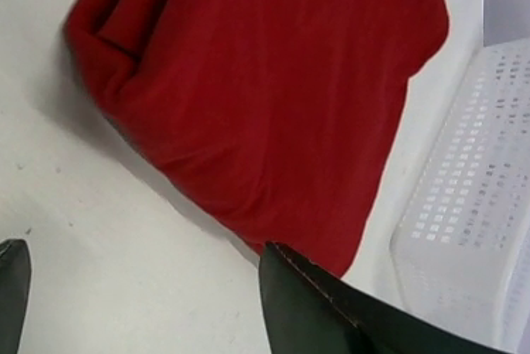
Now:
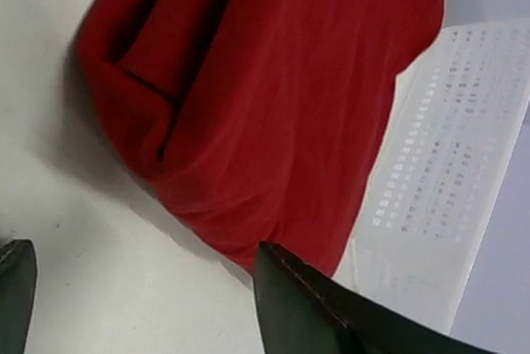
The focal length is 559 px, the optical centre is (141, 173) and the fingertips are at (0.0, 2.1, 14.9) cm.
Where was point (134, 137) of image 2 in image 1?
[102, 84]
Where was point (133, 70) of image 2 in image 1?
[107, 37]
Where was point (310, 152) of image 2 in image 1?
[295, 128]
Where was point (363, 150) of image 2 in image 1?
[366, 140]
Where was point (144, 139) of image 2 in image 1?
[108, 84]
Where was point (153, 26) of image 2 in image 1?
[122, 4]
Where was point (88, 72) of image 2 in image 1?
[75, 43]
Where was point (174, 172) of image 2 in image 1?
[132, 107]
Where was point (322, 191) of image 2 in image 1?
[314, 168]
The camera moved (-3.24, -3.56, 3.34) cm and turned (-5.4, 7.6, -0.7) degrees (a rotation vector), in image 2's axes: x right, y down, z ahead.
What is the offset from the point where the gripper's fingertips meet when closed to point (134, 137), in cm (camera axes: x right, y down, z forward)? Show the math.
In image 1: (102, 84)
Lens distortion: small
Corrected for the turn = (102, 84) rotated by (5.4, -7.6, 0.7) degrees = (26, 26)
Disparity in y = 26 - 137 = -111 px
Pixels from centre = 26 - 173 = -147 px
Depth = (focal length * move down - pixels from centre * move ahead) / disparity = (559 * (-3.56) - (-147) * 3.34) / (-111) = (-1990.04 - (-490.98)) / (-111) = -1499.06 / (-111) = 13.5 cm
Right of the camera = (x - centre x) * depth / focal length = (134 - 141) * 13.5 / 559 = -0.2 cm
Down from the camera = (y - centre y) * depth / focal length = (137 - 173) * 13.5 / 559 = -0.9 cm
Offset = (right, down, depth) - fingertips = (-0.2, -0.9, 13.5) - (0.0, 2.1, 14.9) = (-0.2, -3.0, -1.4) cm
Between the fingers? no
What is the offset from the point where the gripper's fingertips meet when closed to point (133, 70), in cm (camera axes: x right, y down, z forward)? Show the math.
In image 1: (107, 37)
Lens distortion: small
Corrected for the turn = (107, 37) rotated by (5.4, -7.6, 0.7) degrees = (31, -24)
Disparity in x = 31 - 133 = -102 px
Pixels from centre = 31 - 141 = -110 px
Depth = (focal length * move right - pixels from centre * move ahead) / disparity = (559 * (-3.24) - (-110) * 3.34) / (-102) = (-1811.16 - (-367.4)) / (-102) = -1443.76 / (-102) = 14.2 cm
Right of the camera = (x - centre x) * depth / focal length = (133 - 141) * 14.2 / 559 = -0.2 cm
Down from the camera = (y - centre y) * depth / focal length = (70 - 173) * 14.2 / 559 = -2.6 cm
Offset = (right, down, depth) - fingertips = (-0.2, -2.6, 14.2) - (0.0, 2.1, 14.9) = (-0.2, -4.7, -0.7) cm
Between the fingers? no
